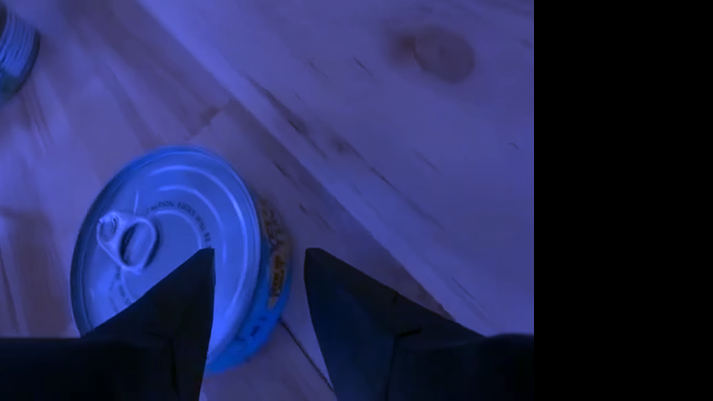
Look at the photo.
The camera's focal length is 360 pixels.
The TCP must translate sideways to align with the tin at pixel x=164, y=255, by 1.3 inches to the left.
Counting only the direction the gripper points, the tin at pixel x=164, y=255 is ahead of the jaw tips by 0.6 inches.
